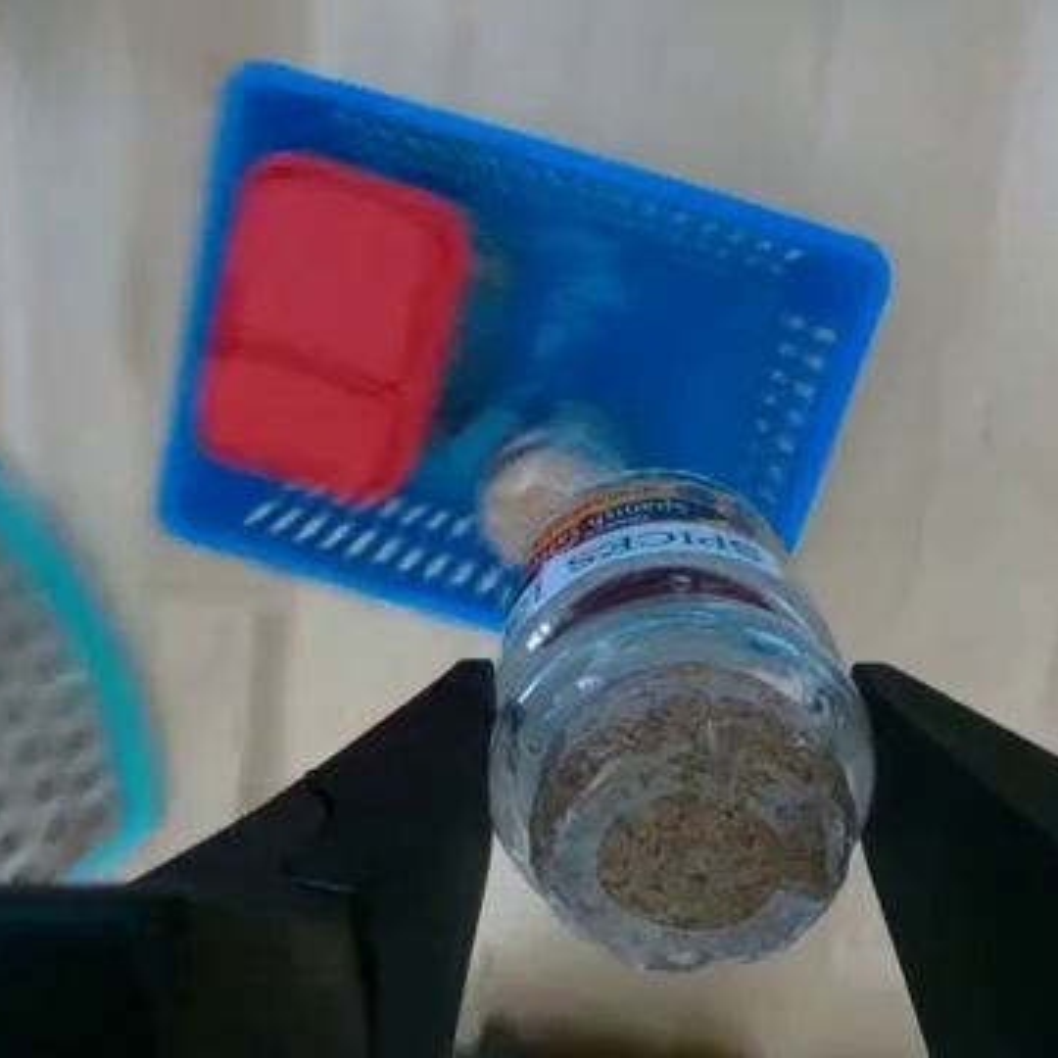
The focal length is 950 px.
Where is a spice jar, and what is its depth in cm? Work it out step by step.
Position in the image: (668, 733)
Opposite edges: (496, 704), (855, 690)
Size in the image = sqrt((855 - 496)^2 + (704 - 690)^2) = 359 px
True size: about 3.5 cm
Distance = focal length * true size / size in the image = 950 * 3.5 / 359 = 9.3 cm
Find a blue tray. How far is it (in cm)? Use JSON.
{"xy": [812, 295], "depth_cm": 23.9}
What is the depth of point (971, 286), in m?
0.26
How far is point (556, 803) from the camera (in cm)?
8.7
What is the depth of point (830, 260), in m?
0.21
